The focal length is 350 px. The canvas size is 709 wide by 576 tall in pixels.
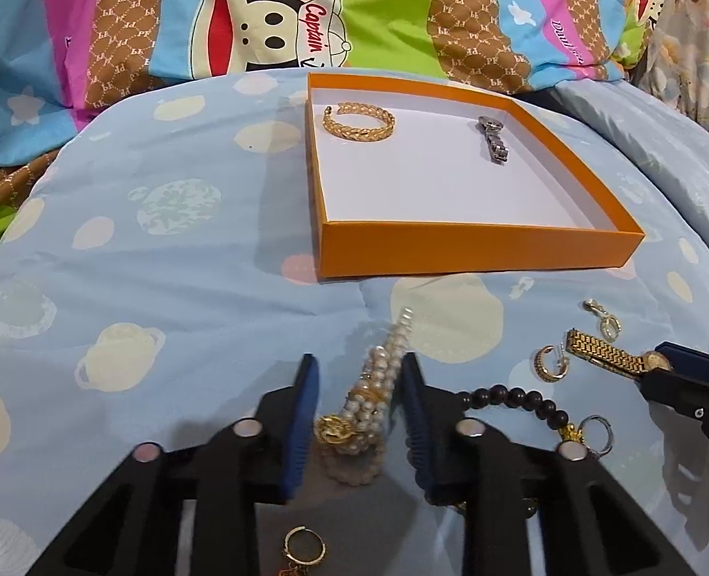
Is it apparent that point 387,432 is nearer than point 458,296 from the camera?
Yes

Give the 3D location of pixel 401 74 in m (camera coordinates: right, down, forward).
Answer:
(0.053, -0.238, 0.331)

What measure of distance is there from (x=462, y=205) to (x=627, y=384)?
0.15 metres

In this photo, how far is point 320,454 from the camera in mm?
109

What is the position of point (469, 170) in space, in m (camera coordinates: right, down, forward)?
(0.084, -0.086, 0.233)

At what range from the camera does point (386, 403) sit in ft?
0.38

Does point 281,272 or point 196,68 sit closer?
point 281,272

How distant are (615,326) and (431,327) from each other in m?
0.12

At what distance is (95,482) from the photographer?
0.09 m

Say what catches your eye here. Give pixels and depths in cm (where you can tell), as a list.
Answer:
- gold charm ring (304,546)
- gold bangle (358,123)
- black bead bracelet (519,403)
- gold watch (609,354): 14.1 cm
- pearl bracelet (372,403)
- pendant earring (603,319): 15.7 cm

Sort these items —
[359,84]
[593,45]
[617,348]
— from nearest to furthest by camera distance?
[617,348] → [359,84] → [593,45]

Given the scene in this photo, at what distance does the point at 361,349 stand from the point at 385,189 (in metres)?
0.11

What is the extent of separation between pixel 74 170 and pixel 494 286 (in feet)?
0.99

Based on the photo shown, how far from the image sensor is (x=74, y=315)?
12.4 cm

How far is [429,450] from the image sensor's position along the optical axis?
0.253ft

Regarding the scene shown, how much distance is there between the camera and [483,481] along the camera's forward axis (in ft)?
0.20

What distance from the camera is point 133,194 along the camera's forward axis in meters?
0.18

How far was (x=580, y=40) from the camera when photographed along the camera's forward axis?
18.50 inches
